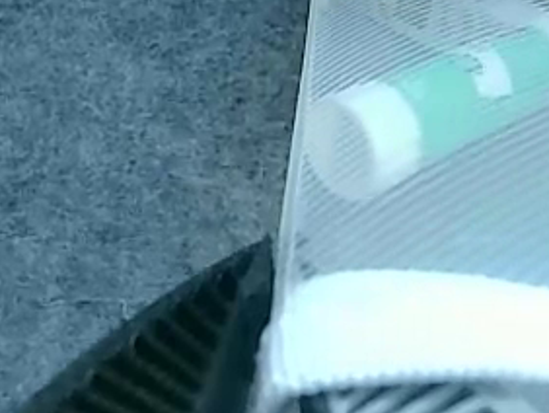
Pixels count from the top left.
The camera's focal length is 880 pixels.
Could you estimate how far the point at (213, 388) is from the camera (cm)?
That's 10.6 cm.
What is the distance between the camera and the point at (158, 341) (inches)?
It's 4.4 in away.
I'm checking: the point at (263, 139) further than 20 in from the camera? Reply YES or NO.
NO
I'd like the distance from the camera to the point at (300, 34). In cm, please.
It's about 26.8 cm away.
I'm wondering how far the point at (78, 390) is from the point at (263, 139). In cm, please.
Best guess: 17.0 cm.
